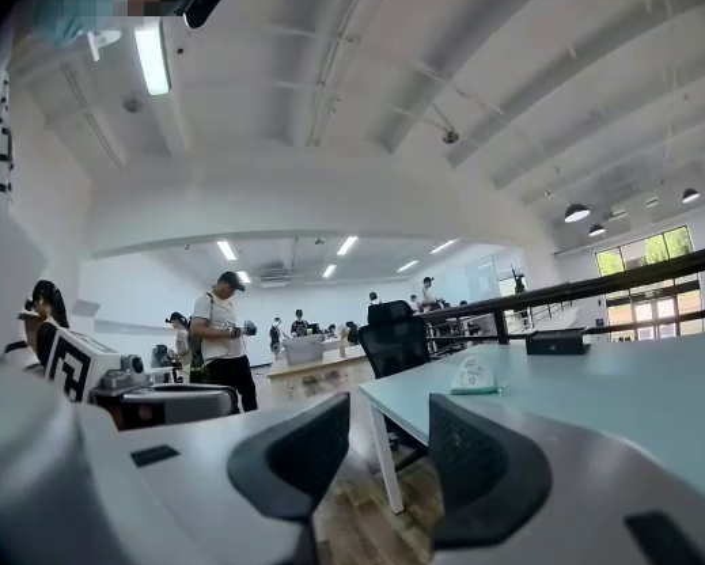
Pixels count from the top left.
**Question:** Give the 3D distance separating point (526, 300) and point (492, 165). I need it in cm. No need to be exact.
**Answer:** Roughly 430 cm in a straight line.

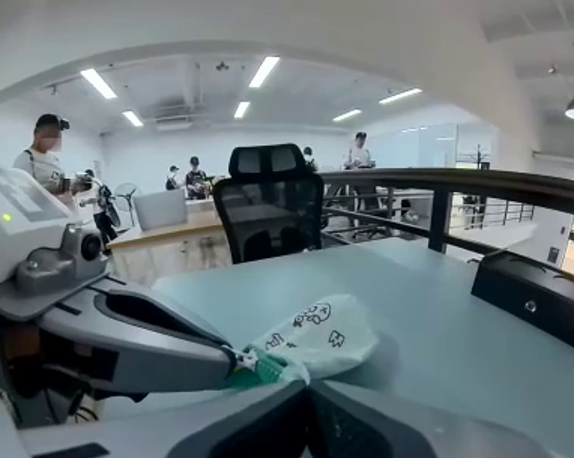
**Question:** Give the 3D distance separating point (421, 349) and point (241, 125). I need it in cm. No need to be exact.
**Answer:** Roughly 605 cm in a straight line.

